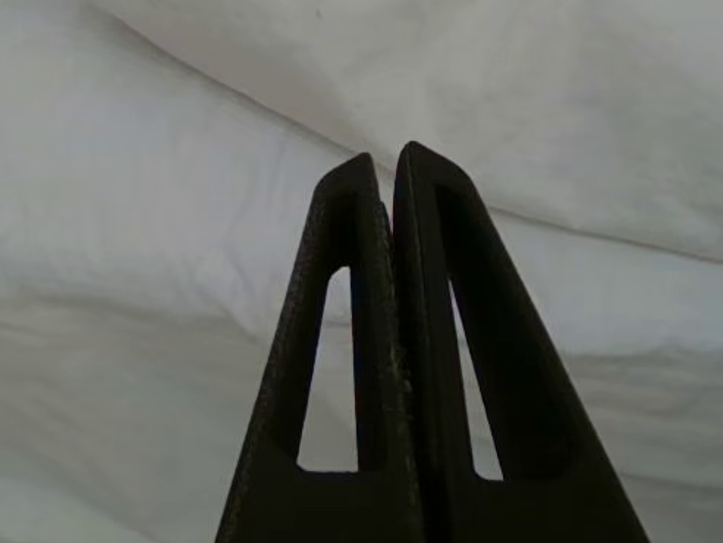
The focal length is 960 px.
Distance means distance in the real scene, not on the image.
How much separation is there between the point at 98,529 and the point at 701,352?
14.28 inches

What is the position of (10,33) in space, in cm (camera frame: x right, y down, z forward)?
(-19.6, -13.3, 51.8)

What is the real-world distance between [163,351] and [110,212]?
2.88 inches

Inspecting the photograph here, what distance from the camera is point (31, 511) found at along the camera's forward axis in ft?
1.932

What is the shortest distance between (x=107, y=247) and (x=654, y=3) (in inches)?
10.58

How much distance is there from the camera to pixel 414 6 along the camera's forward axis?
43.2cm

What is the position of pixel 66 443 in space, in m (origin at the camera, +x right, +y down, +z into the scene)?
(-0.165, 0.095, 0.529)

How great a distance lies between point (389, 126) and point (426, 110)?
0.018 m

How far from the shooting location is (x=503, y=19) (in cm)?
43.3

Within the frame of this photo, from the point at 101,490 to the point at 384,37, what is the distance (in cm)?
30.9

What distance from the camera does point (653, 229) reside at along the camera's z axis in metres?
0.434

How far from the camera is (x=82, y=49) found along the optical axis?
50.9 centimetres

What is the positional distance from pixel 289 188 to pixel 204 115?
0.063 m

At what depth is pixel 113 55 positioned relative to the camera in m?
0.508

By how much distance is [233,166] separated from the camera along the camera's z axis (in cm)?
46.4

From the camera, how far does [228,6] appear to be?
428mm

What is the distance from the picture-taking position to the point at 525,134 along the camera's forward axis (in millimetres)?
433

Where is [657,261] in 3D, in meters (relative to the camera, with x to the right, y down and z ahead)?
(0.132, -0.005, 0.442)
